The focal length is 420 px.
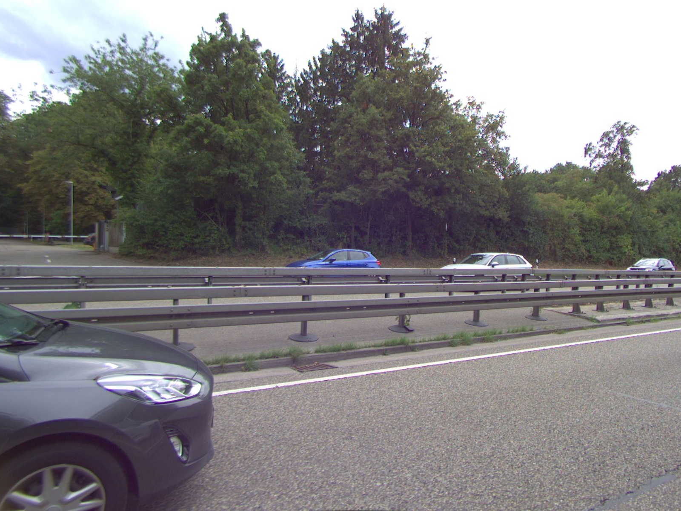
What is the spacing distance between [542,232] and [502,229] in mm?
6076

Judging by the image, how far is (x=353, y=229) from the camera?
28.1m

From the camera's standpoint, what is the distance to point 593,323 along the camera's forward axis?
956cm

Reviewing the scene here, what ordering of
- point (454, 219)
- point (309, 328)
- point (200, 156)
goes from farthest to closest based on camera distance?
point (454, 219), point (200, 156), point (309, 328)

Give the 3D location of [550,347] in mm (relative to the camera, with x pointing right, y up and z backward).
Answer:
(3426, -1435, -6647)

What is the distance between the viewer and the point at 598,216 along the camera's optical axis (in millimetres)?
41288

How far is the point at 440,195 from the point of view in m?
27.3

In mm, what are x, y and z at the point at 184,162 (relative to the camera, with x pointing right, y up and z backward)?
(-8132, 4648, -22356)

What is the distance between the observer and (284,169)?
76.2 feet

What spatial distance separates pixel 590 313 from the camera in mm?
10002

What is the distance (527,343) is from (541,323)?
2177 millimetres

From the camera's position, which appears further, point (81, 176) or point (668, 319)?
point (81, 176)

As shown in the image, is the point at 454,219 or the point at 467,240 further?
the point at 467,240

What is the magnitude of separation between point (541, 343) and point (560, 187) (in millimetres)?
76443

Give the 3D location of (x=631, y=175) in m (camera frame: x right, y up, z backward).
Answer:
(37.88, 10.03, -52.87)

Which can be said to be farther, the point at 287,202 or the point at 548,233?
the point at 548,233

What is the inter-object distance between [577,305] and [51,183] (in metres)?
57.3

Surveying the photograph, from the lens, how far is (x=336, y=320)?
25.5 ft

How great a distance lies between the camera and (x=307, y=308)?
22.0 ft

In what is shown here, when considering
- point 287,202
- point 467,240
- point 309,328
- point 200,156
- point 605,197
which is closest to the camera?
point 309,328

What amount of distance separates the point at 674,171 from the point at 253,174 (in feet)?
255

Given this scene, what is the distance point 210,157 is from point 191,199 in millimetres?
7101

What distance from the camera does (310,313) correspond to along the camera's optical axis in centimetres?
706
